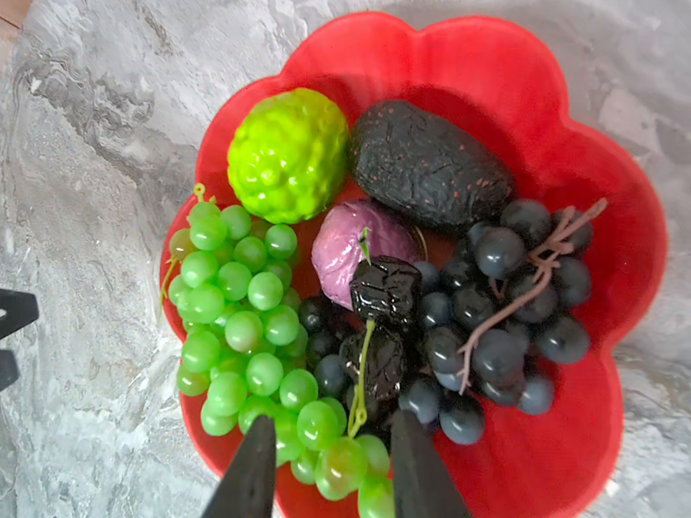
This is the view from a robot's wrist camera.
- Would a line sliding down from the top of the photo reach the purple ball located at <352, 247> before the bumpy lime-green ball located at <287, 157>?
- no
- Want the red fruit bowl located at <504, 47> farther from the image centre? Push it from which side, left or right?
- left
